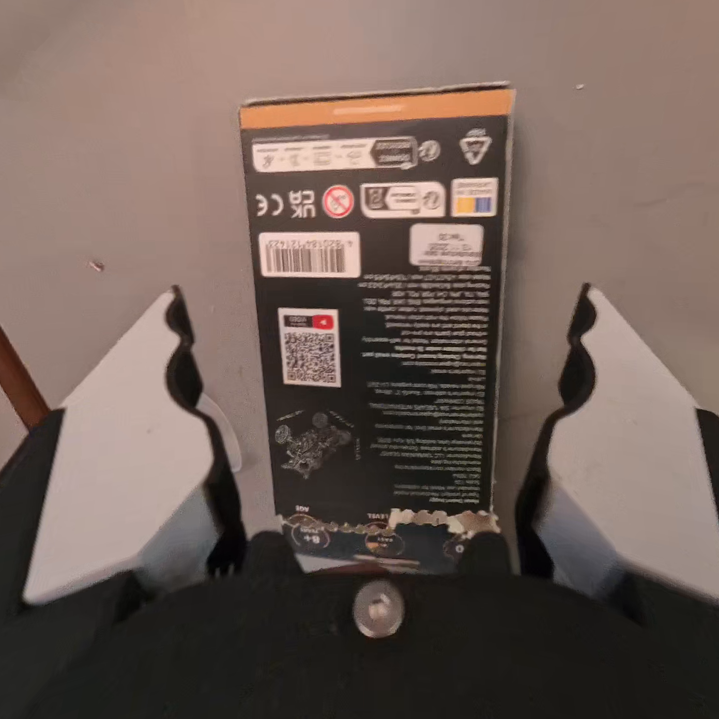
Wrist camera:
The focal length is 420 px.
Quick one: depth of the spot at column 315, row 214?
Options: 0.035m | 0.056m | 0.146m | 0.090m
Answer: 0.146m
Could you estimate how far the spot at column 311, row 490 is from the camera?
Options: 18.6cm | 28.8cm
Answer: 18.6cm
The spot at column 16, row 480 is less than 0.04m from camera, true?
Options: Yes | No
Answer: No
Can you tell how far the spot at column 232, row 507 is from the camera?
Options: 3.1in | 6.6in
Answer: 3.1in
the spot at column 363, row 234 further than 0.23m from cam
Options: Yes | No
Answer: No
